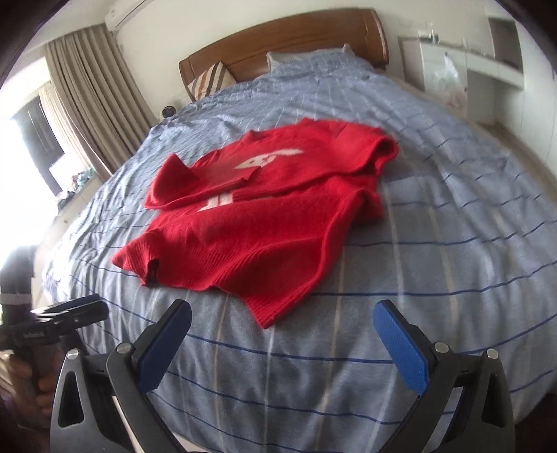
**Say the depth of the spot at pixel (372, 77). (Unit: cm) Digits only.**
65.8

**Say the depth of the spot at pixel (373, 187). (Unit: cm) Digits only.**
21.7

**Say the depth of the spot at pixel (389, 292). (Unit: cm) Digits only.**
14.1

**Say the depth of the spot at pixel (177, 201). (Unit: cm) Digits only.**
30.6

